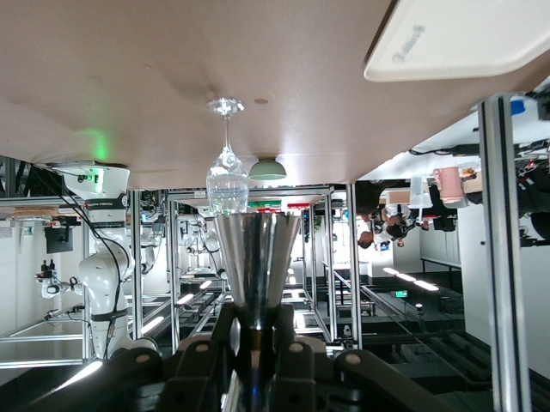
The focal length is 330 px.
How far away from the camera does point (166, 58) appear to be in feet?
1.410

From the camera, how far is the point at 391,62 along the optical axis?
1.504ft

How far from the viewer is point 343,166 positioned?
52.87 inches

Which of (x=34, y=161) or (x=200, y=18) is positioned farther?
(x=34, y=161)

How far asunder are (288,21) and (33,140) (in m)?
0.718

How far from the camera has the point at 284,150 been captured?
3.272 ft

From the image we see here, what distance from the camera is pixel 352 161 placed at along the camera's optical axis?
124.1 cm

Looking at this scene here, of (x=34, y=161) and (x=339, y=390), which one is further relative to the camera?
(x=34, y=161)

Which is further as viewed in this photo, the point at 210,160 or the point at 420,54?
the point at 210,160

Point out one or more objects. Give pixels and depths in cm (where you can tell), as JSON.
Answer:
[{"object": "glass", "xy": [226, 172]}, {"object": "cup", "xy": [257, 257], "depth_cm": 14.2}]

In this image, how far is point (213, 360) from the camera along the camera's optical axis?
0.363 feet

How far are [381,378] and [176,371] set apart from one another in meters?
0.062

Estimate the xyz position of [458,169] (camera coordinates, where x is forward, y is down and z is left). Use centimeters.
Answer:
(155.2, -18.9, -84.7)

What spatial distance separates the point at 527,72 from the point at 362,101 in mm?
250

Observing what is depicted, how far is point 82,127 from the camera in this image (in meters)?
0.696

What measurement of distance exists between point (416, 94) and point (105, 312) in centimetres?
106.3

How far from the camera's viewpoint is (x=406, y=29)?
0.379 metres

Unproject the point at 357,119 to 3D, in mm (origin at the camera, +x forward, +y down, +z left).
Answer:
(721, -195, -172)
